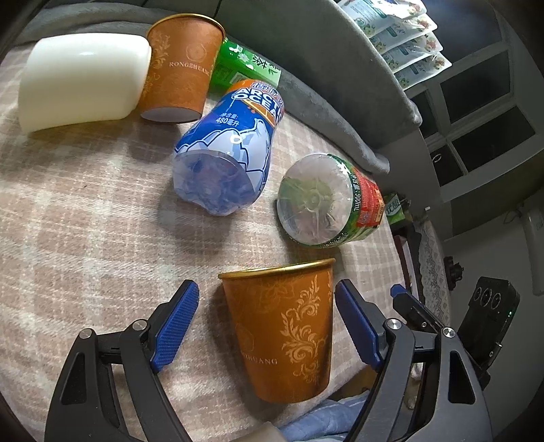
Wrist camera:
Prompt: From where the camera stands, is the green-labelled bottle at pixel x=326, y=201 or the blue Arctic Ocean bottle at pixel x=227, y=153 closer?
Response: the blue Arctic Ocean bottle

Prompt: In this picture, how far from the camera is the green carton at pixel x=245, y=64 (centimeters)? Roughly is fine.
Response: 18 cm

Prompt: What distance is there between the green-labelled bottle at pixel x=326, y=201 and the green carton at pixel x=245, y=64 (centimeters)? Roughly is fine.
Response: 18 cm

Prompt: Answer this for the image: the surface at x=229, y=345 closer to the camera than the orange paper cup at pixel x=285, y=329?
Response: no

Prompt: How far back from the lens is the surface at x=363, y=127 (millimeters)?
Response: 405 mm

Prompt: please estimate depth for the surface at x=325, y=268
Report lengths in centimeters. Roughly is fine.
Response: 11 cm

